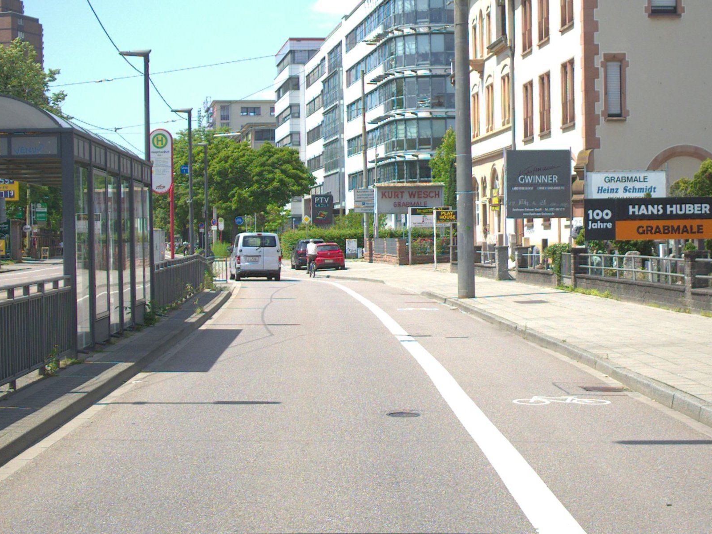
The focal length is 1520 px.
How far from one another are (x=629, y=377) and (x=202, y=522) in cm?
906

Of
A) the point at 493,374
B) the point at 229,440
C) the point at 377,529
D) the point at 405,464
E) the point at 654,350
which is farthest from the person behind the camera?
the point at 654,350

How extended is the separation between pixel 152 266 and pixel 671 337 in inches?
307

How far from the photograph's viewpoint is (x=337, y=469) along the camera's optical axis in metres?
9.94

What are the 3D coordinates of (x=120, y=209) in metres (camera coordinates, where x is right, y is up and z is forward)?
(-3.04, 0.74, 19.67)

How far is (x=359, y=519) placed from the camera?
8.25 meters

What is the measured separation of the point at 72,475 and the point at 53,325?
230 inches

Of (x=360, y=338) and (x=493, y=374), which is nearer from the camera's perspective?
(x=493, y=374)

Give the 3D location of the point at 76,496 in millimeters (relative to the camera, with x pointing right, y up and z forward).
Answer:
(-1624, -1322, 8861)

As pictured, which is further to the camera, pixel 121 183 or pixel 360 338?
pixel 360 338

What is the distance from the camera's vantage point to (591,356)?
19.0 metres

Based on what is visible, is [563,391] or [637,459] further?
[563,391]

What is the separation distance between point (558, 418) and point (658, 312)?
13140mm

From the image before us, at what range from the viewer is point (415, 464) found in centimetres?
1027

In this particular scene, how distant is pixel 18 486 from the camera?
9244mm

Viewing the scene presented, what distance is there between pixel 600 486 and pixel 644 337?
38.1ft

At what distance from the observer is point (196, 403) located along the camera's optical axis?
45.3 ft

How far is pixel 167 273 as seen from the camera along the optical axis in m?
25.4

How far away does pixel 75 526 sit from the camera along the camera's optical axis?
797cm

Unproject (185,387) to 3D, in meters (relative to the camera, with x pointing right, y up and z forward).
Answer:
(-1.69, -1.19, 15.18)

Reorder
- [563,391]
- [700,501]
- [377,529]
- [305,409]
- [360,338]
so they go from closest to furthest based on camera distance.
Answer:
1. [377,529]
2. [700,501]
3. [305,409]
4. [563,391]
5. [360,338]

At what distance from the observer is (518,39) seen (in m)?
61.4

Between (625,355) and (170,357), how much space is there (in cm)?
556
